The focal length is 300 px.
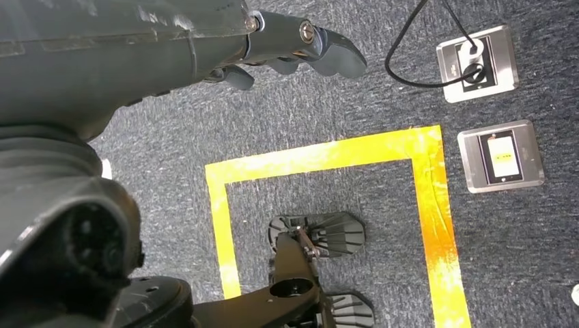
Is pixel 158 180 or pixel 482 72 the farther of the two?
pixel 158 180

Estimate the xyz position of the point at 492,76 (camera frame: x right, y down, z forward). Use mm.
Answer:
(384, -169, 553)

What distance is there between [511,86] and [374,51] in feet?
0.87

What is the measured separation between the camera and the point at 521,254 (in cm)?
54.2

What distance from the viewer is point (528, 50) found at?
53.1cm

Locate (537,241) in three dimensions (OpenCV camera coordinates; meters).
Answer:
(0.453, 0.139, 0.533)

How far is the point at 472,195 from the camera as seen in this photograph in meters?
0.57

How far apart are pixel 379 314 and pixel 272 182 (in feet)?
1.27

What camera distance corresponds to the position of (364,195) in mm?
652

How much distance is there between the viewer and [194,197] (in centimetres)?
82.4

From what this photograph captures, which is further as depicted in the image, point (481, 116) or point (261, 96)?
point (261, 96)

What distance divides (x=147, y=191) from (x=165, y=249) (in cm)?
18.4

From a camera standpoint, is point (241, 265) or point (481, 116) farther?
point (241, 265)

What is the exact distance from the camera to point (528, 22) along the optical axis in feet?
1.74

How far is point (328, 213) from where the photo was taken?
683 mm

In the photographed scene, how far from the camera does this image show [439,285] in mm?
596

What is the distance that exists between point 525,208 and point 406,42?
394mm

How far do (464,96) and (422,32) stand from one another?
6.07 inches

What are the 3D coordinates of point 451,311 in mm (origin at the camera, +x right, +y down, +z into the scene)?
(326, 294, 589)

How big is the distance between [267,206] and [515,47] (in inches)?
23.97

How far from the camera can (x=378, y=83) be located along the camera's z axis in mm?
632
